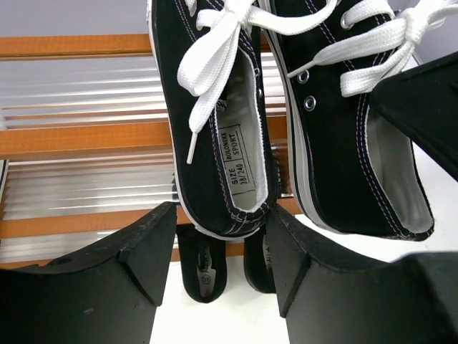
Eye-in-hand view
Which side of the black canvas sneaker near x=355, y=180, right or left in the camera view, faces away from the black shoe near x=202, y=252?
right
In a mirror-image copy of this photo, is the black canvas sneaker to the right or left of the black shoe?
left
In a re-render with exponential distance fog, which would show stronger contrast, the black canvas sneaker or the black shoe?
the black canvas sneaker
